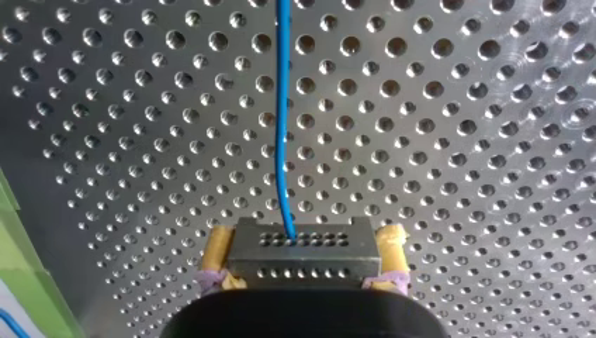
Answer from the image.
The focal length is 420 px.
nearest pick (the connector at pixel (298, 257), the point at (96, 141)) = connector at pixel (298, 257)
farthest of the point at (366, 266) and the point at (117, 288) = point at (117, 288)
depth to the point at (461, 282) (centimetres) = 28.6
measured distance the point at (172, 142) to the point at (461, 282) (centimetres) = 20.7
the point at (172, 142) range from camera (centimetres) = 23.3
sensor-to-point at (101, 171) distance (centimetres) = 25.3
